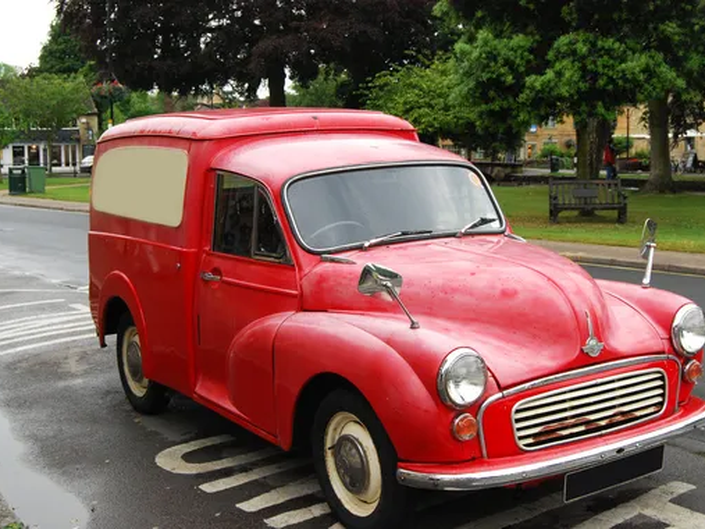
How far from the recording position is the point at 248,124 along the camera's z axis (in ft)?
20.0

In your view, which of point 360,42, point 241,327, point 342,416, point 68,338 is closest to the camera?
point 342,416

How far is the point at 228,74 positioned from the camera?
41.6m

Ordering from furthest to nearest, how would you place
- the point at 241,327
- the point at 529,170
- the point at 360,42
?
the point at 529,170, the point at 360,42, the point at 241,327

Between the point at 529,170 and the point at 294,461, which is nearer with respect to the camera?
the point at 294,461

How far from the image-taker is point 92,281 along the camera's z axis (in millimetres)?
7787

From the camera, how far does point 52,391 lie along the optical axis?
793cm

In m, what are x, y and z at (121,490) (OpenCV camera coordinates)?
(-1.39, 1.36, 5.50)

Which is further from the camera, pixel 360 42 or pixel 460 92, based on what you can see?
pixel 360 42

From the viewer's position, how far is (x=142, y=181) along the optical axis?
6.81 meters

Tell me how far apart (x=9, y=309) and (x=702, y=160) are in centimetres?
5784

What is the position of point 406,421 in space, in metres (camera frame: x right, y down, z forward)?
(0.25, 0.71, 4.18)

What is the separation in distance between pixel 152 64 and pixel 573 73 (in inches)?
945

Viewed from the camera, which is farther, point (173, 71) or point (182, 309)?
point (173, 71)

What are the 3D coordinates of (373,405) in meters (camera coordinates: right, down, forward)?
(0.10, 0.66, 4.30)

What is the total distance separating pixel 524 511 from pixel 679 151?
248 ft

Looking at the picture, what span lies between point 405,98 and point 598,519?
34037 mm

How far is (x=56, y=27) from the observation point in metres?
47.4

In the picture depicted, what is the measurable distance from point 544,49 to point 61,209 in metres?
18.5

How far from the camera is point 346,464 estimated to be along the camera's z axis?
15.1ft

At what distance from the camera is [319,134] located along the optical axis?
622 centimetres

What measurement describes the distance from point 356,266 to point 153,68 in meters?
37.1

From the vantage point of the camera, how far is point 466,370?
418cm
